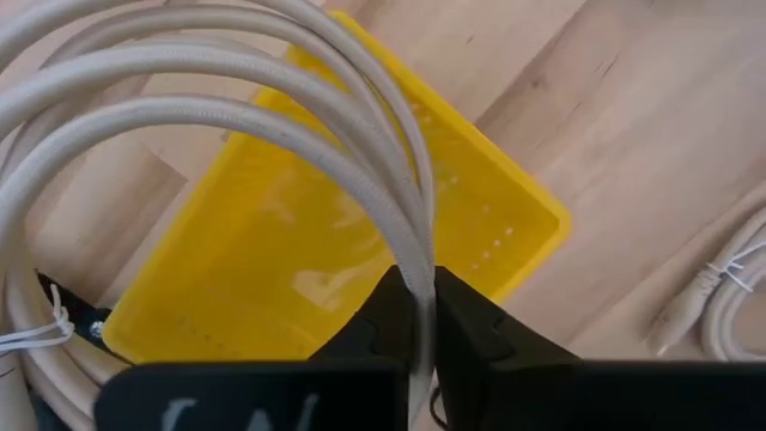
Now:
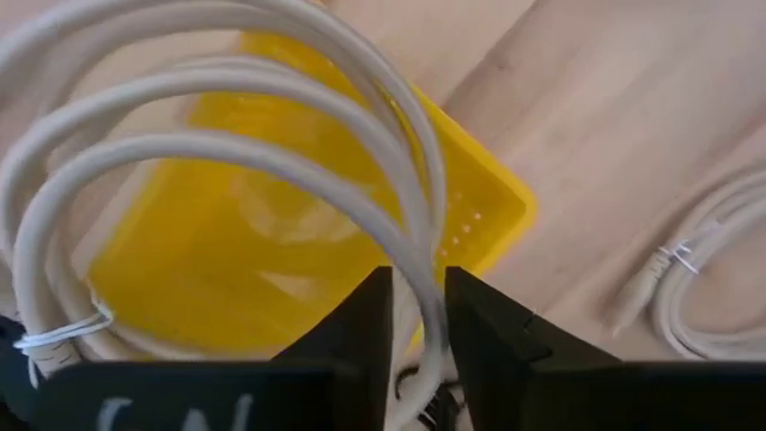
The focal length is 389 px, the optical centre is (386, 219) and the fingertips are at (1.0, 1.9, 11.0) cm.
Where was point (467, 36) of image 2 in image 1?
[502, 55]
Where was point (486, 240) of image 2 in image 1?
[518, 254]
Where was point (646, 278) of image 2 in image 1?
[694, 295]
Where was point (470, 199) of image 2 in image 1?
[501, 213]
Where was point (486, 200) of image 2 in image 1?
[517, 215]
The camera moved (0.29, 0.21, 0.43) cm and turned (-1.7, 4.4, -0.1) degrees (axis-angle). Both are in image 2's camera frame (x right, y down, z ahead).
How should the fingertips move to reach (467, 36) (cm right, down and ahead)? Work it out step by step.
Match in image 1: (502, 55)
Lens distortion: small
Corrected for the turn = (502, 55) rotated by (1.7, -4.4, 0.1) degrees = (472, 45)
Disparity in y = 45 − 36 = 9 px, too small to triangulate
Depth ≈ 18.6 cm
Right of the camera = (x − centre x) × depth ÷ focal length = (467 − 386) × 18.6 ÷ 389 = 3.9 cm
Down from the camera = (y − centre y) × depth ÷ focal length = (36 − 219) × 18.6 ÷ 389 = -8.8 cm
Offset = (right, down, depth) − fingertips = (3.9, -8.8, 18.6) − (1.0, 1.9, 11.0) = (2.9, -10.7, 7.6) cm
Between the fingers? no
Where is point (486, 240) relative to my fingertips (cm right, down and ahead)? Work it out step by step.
Match in image 1: (518, 254)
Lens distortion: small
Corrected for the turn = (518, 254) rotated by (1.7, -4.4, 0.1) degrees = (485, 242)
Disparity in y = 242 − 240 = 2 px, too small to triangulate
Depth ≈ 15.3 cm
Right of the camera = (x − centre x) × depth ÷ focal length = (486 − 386) × 15.3 ÷ 389 = 3.9 cm
Down from the camera = (y − centre y) × depth ÷ focal length = (240 − 219) × 15.3 ÷ 389 = 0.8 cm
Offset = (right, down, depth) − fingertips = (3.9, 0.8, 15.3) − (1.0, 1.9, 11.0) = (2.9, -1.1, 4.3) cm
Between the fingers? no
